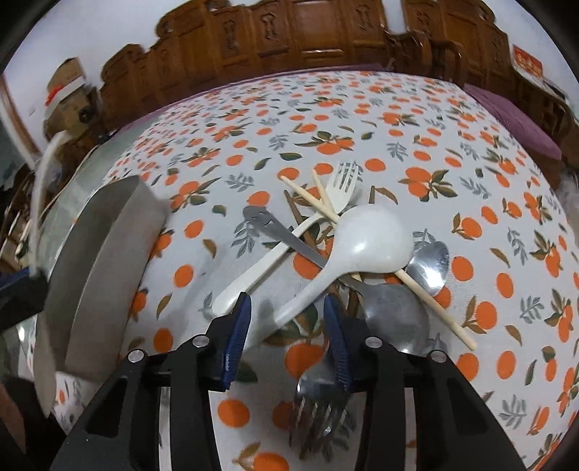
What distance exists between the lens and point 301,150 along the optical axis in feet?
0.760

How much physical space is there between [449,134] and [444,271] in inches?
8.81

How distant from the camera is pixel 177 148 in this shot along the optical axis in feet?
1.043

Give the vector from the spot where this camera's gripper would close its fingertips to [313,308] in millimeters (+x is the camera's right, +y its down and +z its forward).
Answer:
(15, 4, 7)

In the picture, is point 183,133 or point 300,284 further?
point 183,133

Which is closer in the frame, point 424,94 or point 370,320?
point 370,320

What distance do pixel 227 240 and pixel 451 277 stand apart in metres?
0.176

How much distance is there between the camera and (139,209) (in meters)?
0.174

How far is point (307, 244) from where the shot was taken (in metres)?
0.161

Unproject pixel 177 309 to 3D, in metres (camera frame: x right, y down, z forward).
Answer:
(-0.086, 0.050, 0.153)

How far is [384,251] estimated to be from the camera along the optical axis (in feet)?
0.412

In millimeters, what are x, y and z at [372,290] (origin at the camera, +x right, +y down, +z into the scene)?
(49, 27, 122)

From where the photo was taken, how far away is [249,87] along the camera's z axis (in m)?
0.446

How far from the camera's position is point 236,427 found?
99mm

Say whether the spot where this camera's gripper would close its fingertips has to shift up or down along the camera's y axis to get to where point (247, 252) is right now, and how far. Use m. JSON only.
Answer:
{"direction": "up", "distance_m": 0.030}

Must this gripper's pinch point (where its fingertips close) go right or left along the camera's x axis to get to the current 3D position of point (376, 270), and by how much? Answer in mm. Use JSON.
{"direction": "right", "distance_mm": 53}

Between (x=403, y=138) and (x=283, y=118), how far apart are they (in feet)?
0.564

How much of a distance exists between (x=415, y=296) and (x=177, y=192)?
0.852ft

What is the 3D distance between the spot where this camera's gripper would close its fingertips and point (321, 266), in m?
0.035

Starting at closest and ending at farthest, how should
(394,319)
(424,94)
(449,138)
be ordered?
1. (394,319)
2. (449,138)
3. (424,94)

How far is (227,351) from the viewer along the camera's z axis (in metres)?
0.077

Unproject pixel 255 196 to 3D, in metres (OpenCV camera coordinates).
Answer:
(-0.031, -0.045, 0.204)

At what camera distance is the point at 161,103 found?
3.613ft

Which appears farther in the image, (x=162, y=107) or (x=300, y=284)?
(x=162, y=107)

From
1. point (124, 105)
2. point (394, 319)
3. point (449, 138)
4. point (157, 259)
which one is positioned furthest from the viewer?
point (124, 105)

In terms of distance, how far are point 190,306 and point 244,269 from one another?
5.1cm

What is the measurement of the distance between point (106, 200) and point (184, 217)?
13.2cm
